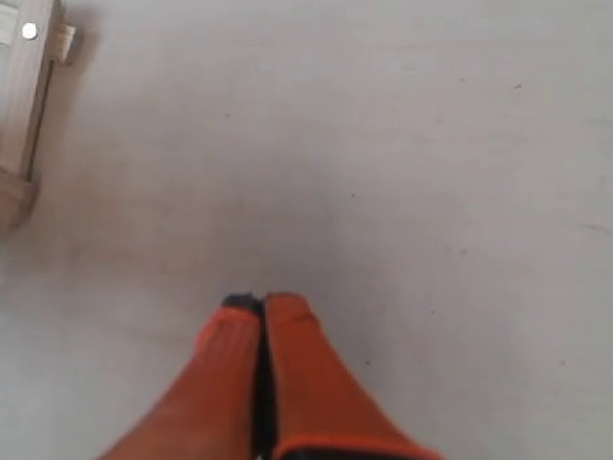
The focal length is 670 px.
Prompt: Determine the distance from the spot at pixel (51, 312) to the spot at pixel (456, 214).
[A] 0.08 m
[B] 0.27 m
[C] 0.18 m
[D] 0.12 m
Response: [C]

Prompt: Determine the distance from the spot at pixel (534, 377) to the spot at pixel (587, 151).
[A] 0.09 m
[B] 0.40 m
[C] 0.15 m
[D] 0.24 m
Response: [A]

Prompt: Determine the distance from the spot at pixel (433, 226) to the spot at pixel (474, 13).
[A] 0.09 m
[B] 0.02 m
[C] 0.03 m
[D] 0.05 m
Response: [A]

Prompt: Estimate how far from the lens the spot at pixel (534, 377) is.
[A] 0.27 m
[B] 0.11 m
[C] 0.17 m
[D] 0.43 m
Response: [A]

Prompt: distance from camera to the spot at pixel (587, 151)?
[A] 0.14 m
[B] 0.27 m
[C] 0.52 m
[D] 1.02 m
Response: [B]

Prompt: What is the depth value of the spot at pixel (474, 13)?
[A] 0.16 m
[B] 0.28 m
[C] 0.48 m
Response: [B]

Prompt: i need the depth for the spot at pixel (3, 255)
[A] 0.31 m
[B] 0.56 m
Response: [A]

